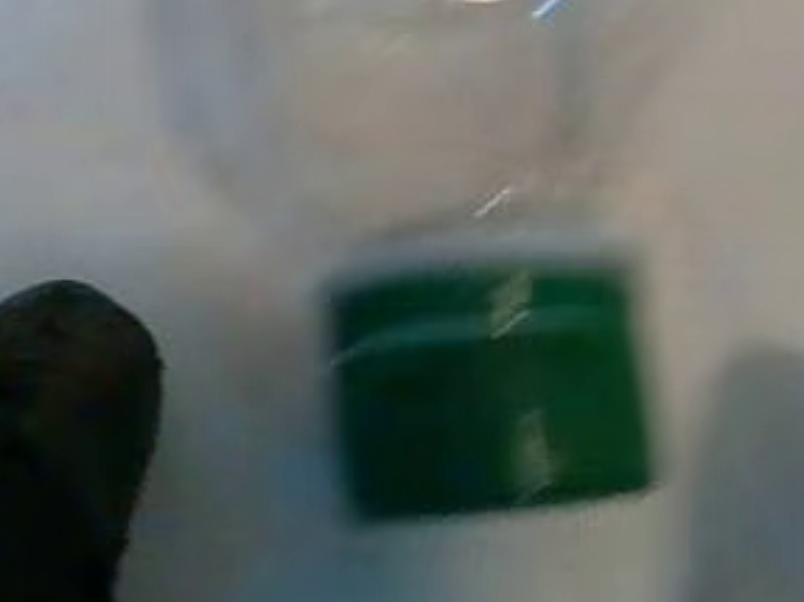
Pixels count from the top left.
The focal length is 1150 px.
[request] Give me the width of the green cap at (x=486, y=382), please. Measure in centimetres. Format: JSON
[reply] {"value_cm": 2.8}
